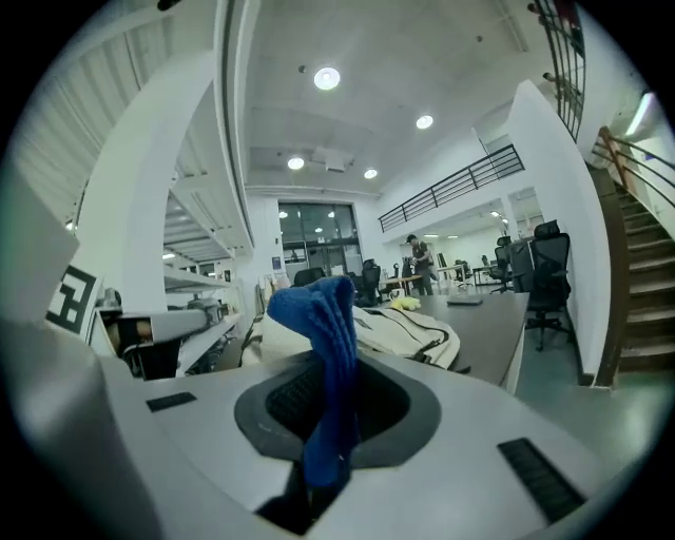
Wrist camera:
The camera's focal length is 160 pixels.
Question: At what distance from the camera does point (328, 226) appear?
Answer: 6.69 m

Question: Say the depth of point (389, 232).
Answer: 6.95 m

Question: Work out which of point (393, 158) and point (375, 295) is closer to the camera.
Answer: point (375, 295)

